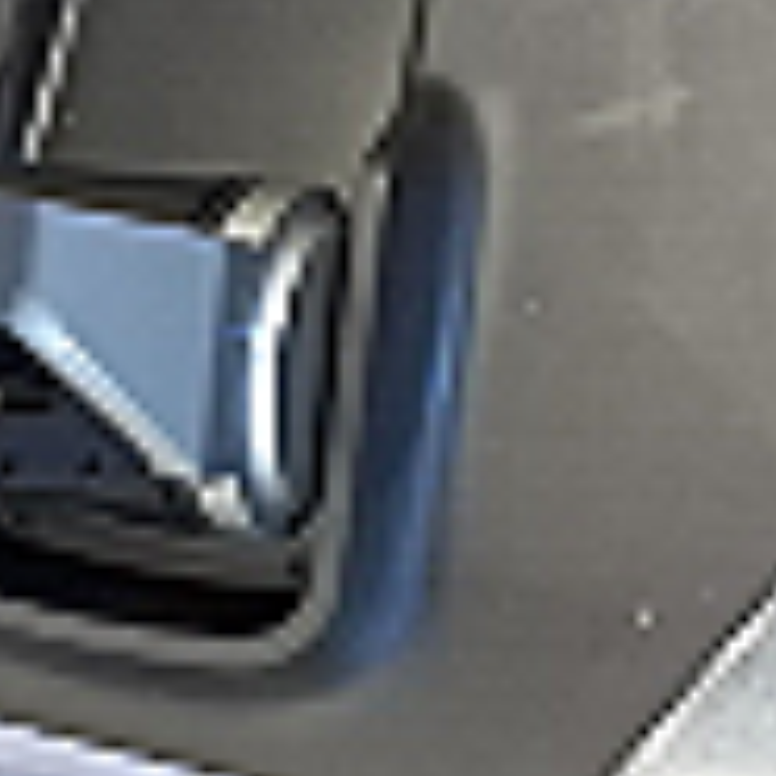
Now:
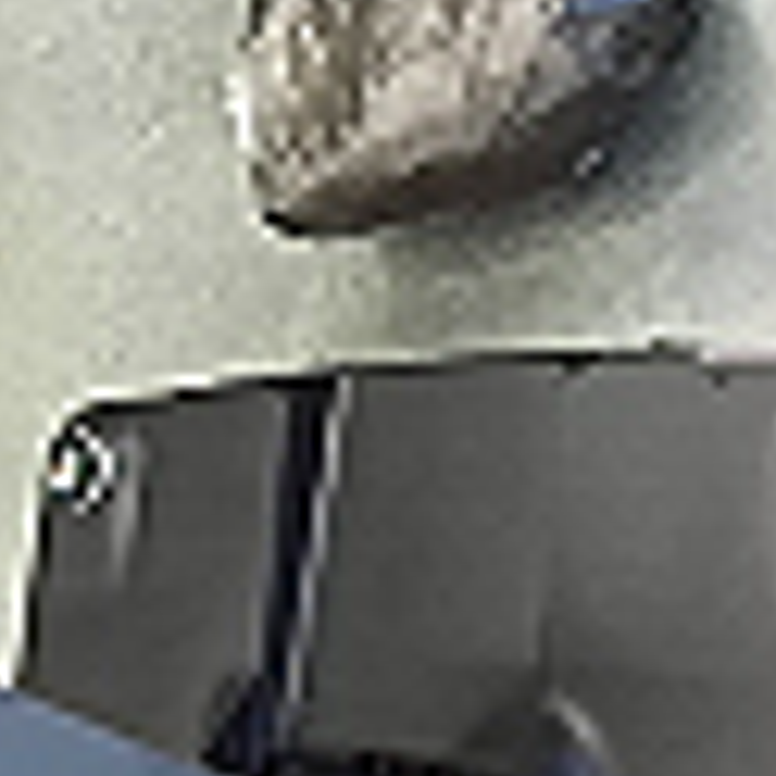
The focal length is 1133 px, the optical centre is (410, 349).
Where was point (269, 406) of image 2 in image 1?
out of view
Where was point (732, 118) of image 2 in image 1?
out of view
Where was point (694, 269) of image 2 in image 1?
out of view
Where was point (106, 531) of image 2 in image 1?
out of view
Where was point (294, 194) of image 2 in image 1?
out of view
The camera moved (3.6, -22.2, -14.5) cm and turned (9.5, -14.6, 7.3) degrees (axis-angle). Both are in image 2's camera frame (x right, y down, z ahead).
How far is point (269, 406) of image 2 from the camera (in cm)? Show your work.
Same point in image 1: out of view, so can't triangulate
Depth by eye ~ 73.5 cm
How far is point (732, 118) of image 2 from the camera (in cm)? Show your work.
Same point in image 1: out of view, so can't triangulate
Depth by eye ~ 85.4 cm
